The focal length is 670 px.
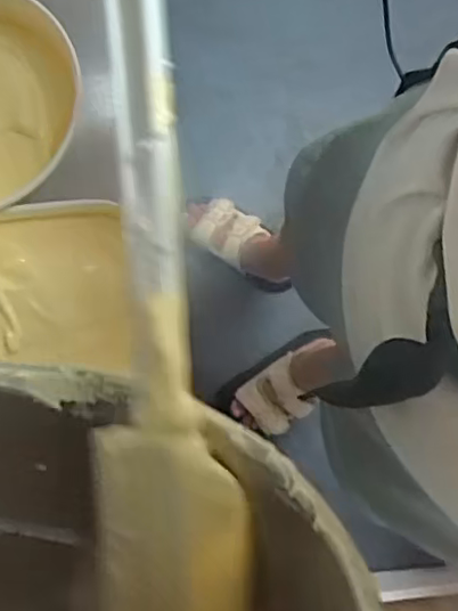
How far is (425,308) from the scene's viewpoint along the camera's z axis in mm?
350

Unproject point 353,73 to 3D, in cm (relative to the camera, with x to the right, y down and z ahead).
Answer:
(24.0, -44.8, 126.3)

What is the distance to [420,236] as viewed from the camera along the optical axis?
0.356 m

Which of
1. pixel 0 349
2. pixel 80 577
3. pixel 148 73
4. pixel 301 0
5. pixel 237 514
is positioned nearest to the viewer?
pixel 148 73

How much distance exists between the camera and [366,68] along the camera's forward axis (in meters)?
1.265

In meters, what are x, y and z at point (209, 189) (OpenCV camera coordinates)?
(-0.039, -0.224, 1.267)

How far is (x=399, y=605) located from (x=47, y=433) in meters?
1.056

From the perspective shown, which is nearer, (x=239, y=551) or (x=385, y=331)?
(x=239, y=551)

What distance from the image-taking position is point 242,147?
1.259m

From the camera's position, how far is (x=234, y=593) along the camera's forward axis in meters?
0.251

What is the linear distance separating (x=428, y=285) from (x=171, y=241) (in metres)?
0.170

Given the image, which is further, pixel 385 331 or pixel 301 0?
pixel 301 0

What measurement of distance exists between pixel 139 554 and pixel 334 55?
115.3cm

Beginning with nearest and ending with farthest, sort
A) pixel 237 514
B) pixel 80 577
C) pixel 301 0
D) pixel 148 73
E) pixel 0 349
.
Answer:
pixel 148 73
pixel 237 514
pixel 80 577
pixel 0 349
pixel 301 0

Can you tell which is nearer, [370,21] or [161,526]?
[161,526]

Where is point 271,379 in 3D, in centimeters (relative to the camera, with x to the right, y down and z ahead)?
(6.9, 11.9, 121.2)

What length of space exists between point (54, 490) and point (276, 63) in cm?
109.2

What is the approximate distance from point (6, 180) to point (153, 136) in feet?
0.835

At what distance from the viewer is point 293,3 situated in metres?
1.220

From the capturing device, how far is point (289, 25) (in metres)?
1.226

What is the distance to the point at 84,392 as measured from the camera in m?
0.278

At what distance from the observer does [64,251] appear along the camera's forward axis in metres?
0.438

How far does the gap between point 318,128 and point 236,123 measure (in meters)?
0.164
